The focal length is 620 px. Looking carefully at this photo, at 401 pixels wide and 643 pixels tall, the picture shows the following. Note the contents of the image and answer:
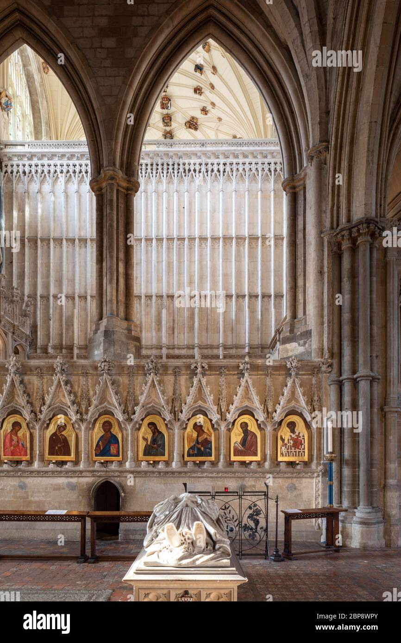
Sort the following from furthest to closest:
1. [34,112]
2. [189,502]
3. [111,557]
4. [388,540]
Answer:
[34,112] → [388,540] → [111,557] → [189,502]

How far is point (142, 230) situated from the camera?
21.0 meters

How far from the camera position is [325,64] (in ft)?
38.8

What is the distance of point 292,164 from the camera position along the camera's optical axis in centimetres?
1323

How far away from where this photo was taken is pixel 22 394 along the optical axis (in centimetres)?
1130

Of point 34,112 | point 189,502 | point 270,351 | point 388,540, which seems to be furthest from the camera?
point 34,112

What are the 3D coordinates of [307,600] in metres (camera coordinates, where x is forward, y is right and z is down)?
(6.98, 1.21, 3.14)

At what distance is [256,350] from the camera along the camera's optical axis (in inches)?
815

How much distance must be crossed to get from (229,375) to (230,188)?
11.1 meters

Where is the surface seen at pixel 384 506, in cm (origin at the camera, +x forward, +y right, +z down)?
(1100, 326, 328)

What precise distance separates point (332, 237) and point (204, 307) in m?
9.88

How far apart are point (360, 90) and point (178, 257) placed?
10.8m

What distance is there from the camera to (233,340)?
68.3 ft

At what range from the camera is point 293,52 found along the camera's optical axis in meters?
12.4

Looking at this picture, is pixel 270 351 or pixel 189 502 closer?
pixel 189 502

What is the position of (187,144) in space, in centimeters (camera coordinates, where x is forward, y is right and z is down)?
(2141, -44, -613)

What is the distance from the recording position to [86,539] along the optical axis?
1036cm

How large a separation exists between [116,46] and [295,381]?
314 inches

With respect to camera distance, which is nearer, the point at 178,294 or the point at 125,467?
the point at 125,467

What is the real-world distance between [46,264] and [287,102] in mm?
11075

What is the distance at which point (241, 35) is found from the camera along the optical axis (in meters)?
13.4
